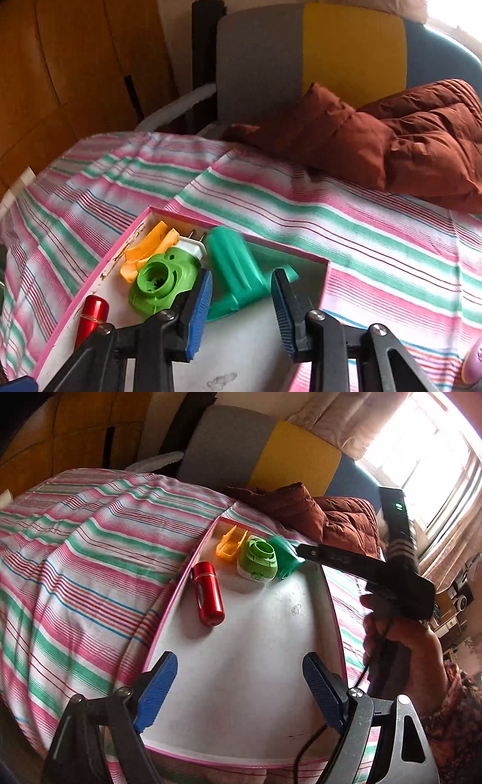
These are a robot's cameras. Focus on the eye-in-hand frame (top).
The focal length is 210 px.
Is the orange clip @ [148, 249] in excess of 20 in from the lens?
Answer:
Nope.
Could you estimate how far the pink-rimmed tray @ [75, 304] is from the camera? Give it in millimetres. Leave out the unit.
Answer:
134
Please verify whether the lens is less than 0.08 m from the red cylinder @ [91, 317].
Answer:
Nope.
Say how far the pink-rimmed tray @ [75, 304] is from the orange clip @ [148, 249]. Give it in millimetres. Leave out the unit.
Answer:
97
